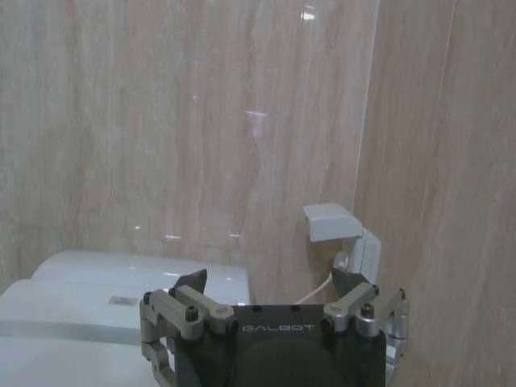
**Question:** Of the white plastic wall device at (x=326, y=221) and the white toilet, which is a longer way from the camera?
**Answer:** white plastic wall device

